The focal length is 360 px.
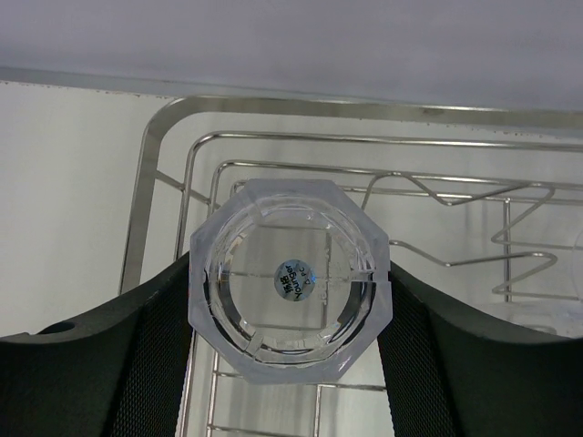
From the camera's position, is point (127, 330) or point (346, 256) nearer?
point (127, 330)

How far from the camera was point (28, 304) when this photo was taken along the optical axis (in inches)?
9.82

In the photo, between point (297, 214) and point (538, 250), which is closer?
point (297, 214)

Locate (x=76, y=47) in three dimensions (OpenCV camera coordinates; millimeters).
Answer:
(-155, -124, 254)

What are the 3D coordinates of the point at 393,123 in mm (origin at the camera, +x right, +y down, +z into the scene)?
(73, -71, 260)

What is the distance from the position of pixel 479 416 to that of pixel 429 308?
2.7cm

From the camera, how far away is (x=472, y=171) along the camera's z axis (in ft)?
0.807

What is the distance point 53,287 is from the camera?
0.251 meters

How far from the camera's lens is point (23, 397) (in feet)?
0.175

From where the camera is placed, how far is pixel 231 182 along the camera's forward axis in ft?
0.838

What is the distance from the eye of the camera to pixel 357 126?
26.0cm

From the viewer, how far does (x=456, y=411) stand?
73 millimetres

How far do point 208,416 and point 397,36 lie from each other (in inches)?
10.34

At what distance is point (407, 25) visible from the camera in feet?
0.663

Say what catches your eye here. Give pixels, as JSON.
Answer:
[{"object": "rack", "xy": [274, 104]}]

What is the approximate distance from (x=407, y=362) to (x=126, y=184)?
23.3cm

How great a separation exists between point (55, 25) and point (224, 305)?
0.800ft

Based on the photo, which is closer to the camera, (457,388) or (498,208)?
(457,388)
